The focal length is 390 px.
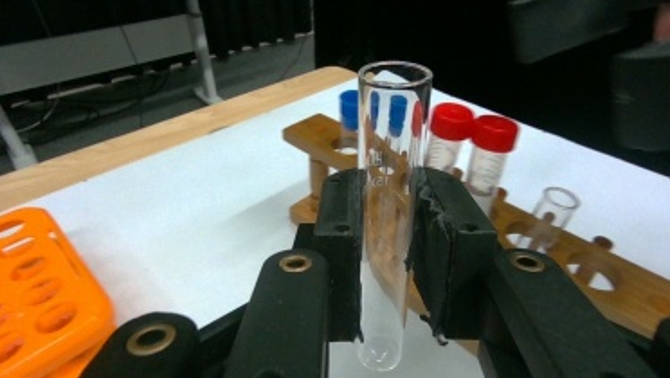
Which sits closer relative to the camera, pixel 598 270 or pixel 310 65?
pixel 598 270

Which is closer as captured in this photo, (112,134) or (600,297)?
(600,297)

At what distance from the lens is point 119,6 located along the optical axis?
5.831ft

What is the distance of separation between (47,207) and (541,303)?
384 mm

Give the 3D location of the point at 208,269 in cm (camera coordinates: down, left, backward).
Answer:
(5.7, 9.0, -28.1)

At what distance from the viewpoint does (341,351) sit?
0.23 meters

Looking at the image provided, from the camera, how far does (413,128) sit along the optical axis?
76mm

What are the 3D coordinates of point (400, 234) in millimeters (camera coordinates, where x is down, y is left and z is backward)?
(10, -15, -88)

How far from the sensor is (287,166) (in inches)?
14.97

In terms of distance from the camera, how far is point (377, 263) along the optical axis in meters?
0.09

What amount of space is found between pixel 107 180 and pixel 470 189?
0.32 meters

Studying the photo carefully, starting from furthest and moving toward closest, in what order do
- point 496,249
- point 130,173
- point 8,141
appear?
point 8,141 → point 130,173 → point 496,249

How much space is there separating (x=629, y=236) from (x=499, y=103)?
29.88 inches

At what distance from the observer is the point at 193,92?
1.95m

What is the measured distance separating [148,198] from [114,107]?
1742 mm

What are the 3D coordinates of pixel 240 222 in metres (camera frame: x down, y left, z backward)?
(0.027, 0.076, -0.320)

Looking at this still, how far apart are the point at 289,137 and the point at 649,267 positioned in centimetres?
28.1

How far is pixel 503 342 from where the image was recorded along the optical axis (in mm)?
69

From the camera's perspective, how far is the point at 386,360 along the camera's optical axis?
0.364 ft

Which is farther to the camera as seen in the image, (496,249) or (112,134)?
(112,134)

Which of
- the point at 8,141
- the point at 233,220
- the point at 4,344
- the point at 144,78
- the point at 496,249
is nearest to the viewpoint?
the point at 496,249

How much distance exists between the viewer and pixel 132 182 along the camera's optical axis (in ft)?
1.18

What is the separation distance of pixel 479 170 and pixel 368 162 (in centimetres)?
12.5
